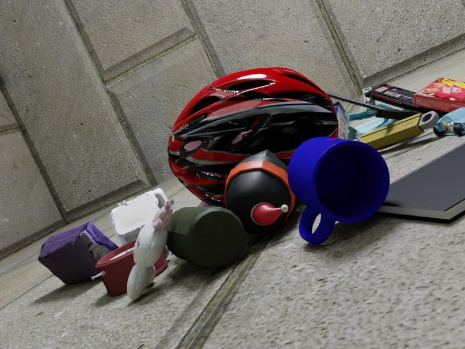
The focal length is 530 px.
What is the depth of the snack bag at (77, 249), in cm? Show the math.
Edges: (98, 229), (55, 275)
Physical span ~ 11.4 cm
Span in pixels = sqrt((98 - 55)**2 + (275 - 229)**2) = 63 px
Depth = focal length * physical span / span in pixels = 530 * 11.4 / 63 = 95.9 cm
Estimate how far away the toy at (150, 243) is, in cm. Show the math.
Edges: (167, 200), (133, 301)
Physical span ~ 13.3 cm
Span in pixels = sqrt((167 - 133)**2 + (301 - 200)**2) = 107 px
Depth = focal length * physical span / span in pixels = 530 * 13.3 / 107 = 65.9 cm
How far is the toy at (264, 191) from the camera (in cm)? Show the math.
Edges: (262, 151), (262, 233)
Physical span ~ 10.5 cm
Span in pixels = 233 - 151 = 82 px
Depth = focal length * physical span / span in pixels = 530 * 10.5 / 82 = 67.9 cm
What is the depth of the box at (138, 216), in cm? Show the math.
Edges: (112, 225), (167, 198)
Physical span ~ 11.0 cm
Span in pixels = sqrt((167 - 112)**2 + (225 - 198)**2) = 61 px
Depth = focal length * physical span / span in pixels = 530 * 11.0 / 61 = 95.6 cm
